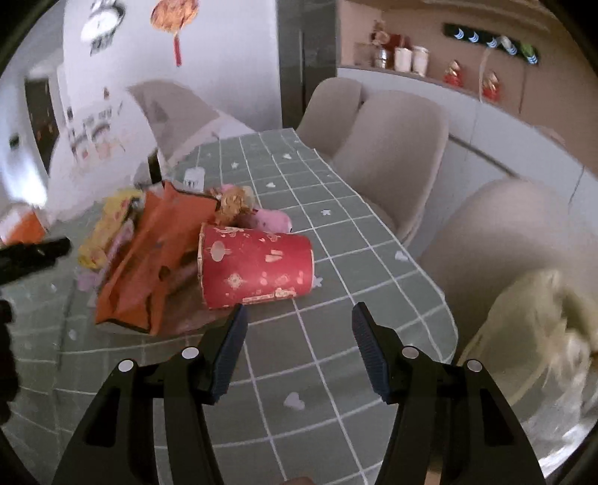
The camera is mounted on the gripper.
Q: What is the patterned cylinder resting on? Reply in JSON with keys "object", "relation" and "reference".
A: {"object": "patterned cylinder", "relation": "on", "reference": "table"}
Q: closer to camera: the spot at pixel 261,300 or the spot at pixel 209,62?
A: the spot at pixel 261,300
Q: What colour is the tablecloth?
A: Grey-green with white lines
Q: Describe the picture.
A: A gripper is held over a table with a checked cloth, on which lie a red patterned cylinder and a pile of colourful wrappers or bags, with pale chairs along one side.
